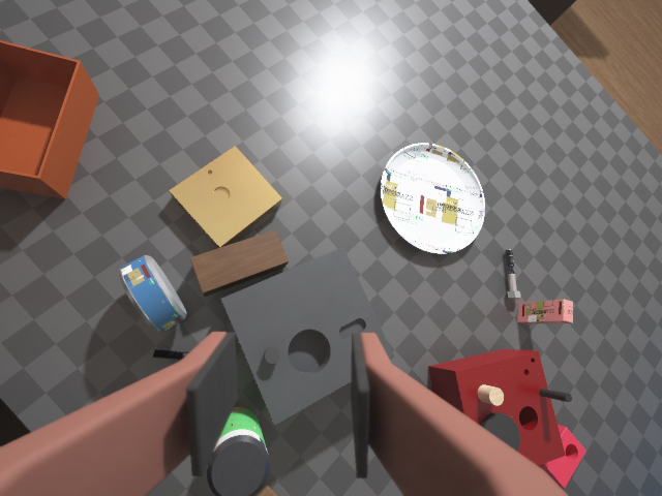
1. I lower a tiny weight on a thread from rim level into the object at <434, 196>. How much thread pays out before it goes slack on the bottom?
roughly 1.4 cm
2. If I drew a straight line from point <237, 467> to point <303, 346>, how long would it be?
roughly 14.5 cm
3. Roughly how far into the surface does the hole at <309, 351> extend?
roughly 2.0 cm
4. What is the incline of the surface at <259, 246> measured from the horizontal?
roughly 0 degrees
